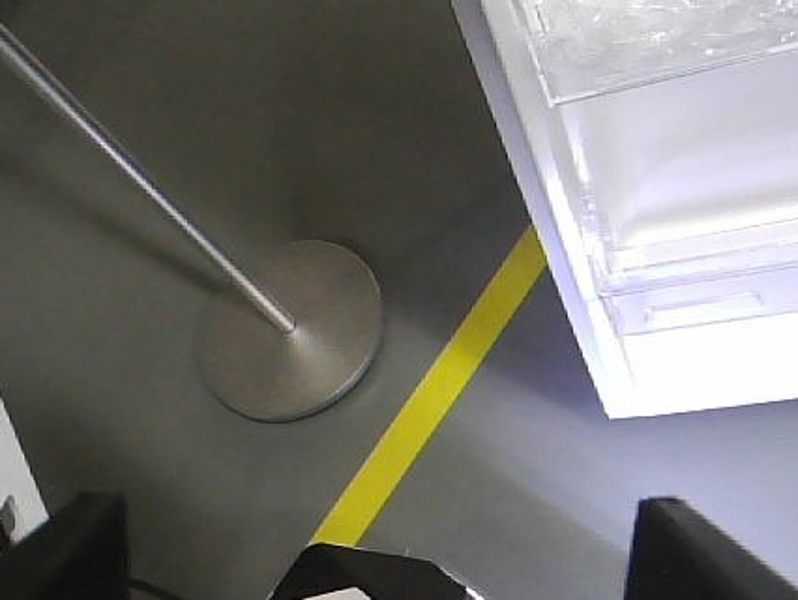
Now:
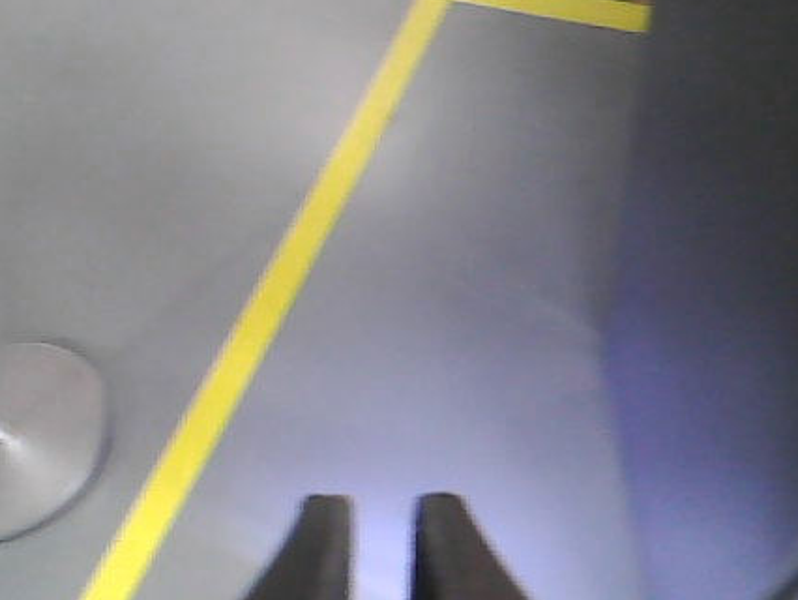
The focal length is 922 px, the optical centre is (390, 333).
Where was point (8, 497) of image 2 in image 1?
[290, 383]
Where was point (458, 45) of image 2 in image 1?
out of view
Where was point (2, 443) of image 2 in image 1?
[289, 332]
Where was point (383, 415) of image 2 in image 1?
hidden
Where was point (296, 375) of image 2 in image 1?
hidden
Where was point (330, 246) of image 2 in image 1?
hidden
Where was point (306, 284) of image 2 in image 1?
hidden
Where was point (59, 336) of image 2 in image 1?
[345, 238]
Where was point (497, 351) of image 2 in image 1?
out of view
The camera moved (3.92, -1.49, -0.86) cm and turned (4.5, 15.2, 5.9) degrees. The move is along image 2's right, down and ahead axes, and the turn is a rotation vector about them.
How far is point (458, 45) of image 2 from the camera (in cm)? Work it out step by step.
In image 1: out of view, so can't triangulate
Depth ~ 143.5 cm
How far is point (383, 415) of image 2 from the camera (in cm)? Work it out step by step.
In image 1: hidden, so can't triangulate
Depth ~ 116.0 cm
